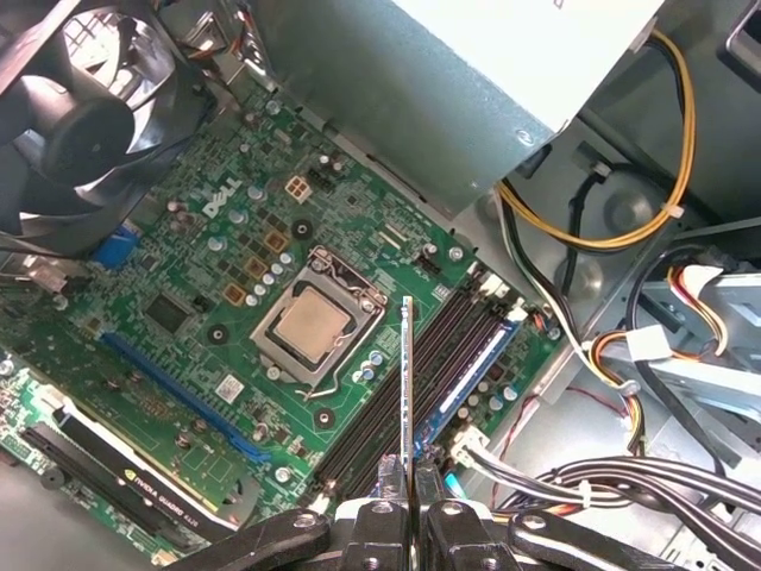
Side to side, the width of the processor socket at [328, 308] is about 6.7 cm.
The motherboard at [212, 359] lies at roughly 26.2 cm from the camera.
